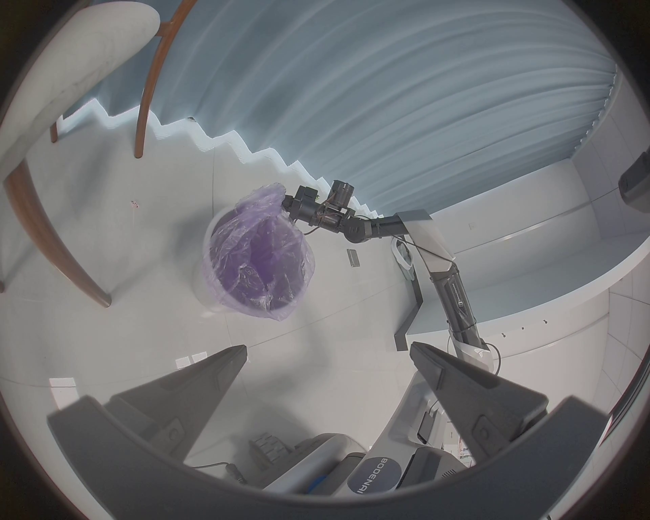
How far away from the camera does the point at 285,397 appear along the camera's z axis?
0.48 meters

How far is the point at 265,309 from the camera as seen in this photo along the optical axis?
0.952 feet

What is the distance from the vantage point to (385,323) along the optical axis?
1195 millimetres

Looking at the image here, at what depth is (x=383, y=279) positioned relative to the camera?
1.40m

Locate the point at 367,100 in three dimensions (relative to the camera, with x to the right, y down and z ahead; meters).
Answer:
(0.169, -0.637, 0.536)

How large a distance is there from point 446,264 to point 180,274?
2.056ft

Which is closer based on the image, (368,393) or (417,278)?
(368,393)

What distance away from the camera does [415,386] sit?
36.5 centimetres

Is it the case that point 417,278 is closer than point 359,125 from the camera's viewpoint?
No

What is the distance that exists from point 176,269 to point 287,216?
0.32 meters

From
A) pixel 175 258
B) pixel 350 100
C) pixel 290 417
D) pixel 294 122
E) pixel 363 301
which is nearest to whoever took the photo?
pixel 175 258

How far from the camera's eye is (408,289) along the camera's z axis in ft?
6.37

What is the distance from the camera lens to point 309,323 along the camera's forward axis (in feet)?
2.20

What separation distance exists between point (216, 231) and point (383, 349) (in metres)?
1.18

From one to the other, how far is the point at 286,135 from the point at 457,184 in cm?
155.6

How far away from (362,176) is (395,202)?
57.8 centimetres

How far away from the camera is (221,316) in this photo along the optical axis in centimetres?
43.2

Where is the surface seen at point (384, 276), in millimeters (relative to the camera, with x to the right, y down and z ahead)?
(517, 136, 1462)

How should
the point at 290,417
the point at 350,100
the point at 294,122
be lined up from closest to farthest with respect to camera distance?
the point at 290,417 < the point at 350,100 < the point at 294,122

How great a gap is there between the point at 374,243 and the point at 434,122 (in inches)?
40.34

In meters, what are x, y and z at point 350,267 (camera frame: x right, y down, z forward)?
(0.156, 0.042, 1.052)

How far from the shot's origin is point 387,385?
966mm

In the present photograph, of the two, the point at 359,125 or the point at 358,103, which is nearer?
the point at 358,103
